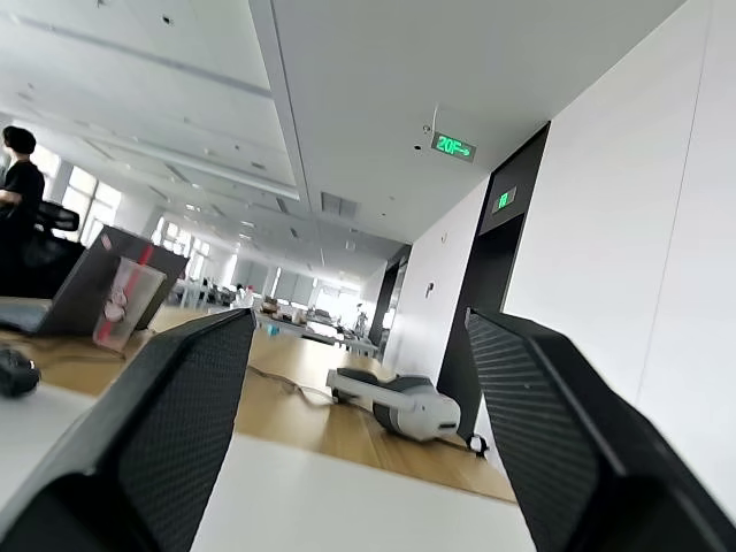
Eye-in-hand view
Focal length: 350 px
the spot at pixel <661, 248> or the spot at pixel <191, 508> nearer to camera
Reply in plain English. The spot at pixel <191, 508> sits closer.
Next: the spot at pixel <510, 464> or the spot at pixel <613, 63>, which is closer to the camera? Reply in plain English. It looks like the spot at pixel <510, 464> is nearer.
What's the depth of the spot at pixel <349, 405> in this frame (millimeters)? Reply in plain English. The depth is 749 millimetres.
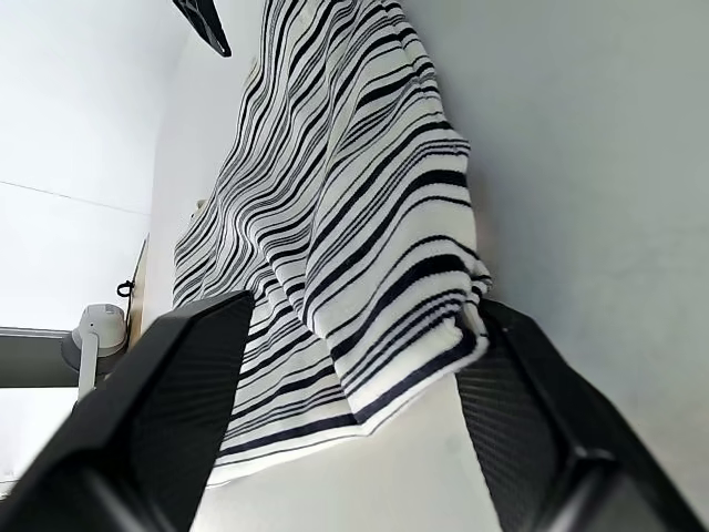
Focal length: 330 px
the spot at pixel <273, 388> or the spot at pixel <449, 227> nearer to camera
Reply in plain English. The spot at pixel <449, 227> sits closer.
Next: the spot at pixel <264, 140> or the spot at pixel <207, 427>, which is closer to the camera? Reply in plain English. It looks like the spot at pixel <207, 427> is nearer.
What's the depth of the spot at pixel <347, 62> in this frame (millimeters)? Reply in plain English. The depth is 156 millimetres.
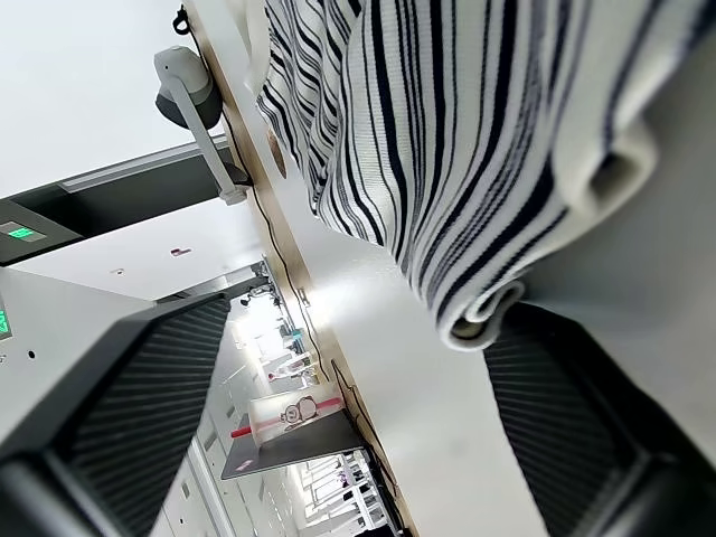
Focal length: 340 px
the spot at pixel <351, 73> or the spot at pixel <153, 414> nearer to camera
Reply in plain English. The spot at pixel <153, 414> sits closer.
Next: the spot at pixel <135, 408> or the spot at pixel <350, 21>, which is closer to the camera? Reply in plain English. It looks like the spot at pixel <135, 408> is nearer.
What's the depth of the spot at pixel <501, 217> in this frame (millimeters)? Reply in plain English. The depth is 67 millimetres.
